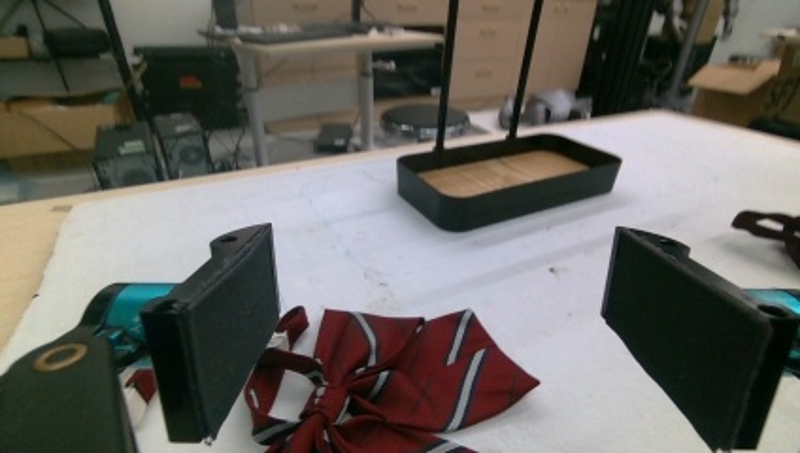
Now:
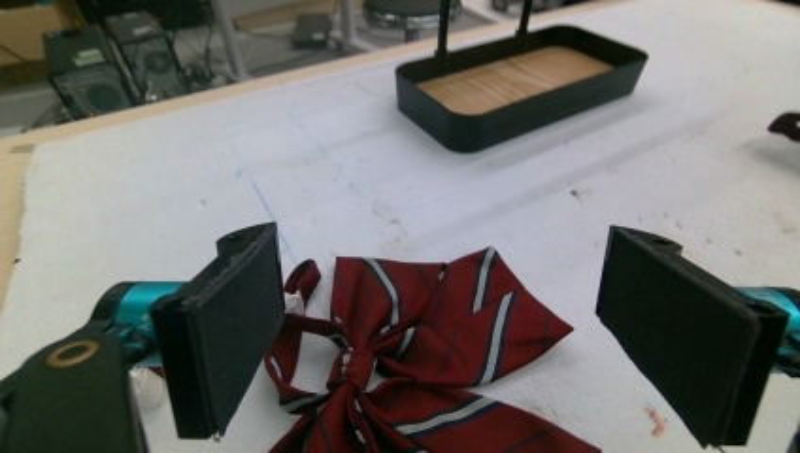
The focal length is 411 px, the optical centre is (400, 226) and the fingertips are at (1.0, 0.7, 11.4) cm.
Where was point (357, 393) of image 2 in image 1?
[326, 424]
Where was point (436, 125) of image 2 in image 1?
[430, 207]
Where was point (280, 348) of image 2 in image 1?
[261, 382]
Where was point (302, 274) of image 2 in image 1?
[291, 318]
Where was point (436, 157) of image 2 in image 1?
[428, 234]
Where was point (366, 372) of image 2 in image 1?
[338, 406]
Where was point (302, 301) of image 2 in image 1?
[288, 341]
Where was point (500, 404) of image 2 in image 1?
[464, 449]
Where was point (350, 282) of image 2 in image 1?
[334, 330]
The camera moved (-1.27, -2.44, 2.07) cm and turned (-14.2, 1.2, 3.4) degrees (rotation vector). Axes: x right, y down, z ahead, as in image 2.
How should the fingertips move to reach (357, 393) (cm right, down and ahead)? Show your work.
Match in image 1: (326, 424)
Lens distortion: small
With the camera's turn undone = (326, 424) rotated by (14.2, -1.2, -3.4) degrees = (332, 314)
Disparity in y = 314 − 393 = -79 px
Pixels from centre = 314 − 226 = 88 px
Depth = (focal length × move down − pixels from centre × move ahead) / disparity = (411 × (-2.44) − 88 × 2.07) / (-79) = (-1002.84 − 182.16) / (-79) = -1185 / (-79) = 15.0 cm
Right of the camera = (x − centre x) × depth / focal length = (357 − 400) × 15.0 / 411 = -1.6 cm
Down from the camera = (y − centre y) × depth / focal length = (393 − 226) × 15.0 / 411 = 6.1 cm
From the fingertips = (right, down, depth) − fingertips = (-1.6, 6.1, 15.0) − (1.0, 0.7, 11.4) = (-2.6, 5.4, 3.6) cm
Between the fingers? no
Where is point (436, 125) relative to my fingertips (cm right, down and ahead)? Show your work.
Match in image 1: (430, 207)
Lens distortion: small
With the camera's turn undone = (430, 207) rotated by (14.2, -1.2, -3.4) degrees = (418, 100)
Disparity in y = 100 − 125 = -25 px
Pixels from centre = 100 − 226 = -126 px
Depth = (focal length × move down − pixels from centre × move ahead) / disparity = (411 × (-2.44) − (-126) × 2.07) / (-25) = (-1002.84 − (-260.82)) / (-25) = -742.02 / (-25) = 29.7 cm
Right of the camera = (x − centre x) × depth / focal length = (436 − 400) × 29.7 / 411 = 2.6 cm
Down from the camera = (y − centre y) × depth / focal length = (125 − 226) × 29.7 / 411 = -7.3 cm
From the fingertips = (right, down, depth) − fingertips = (2.6, -7.3, 29.7) − (1.0, 0.7, 11.4) = (1.6, -8.0, 18.3) cm
Between the fingers? no
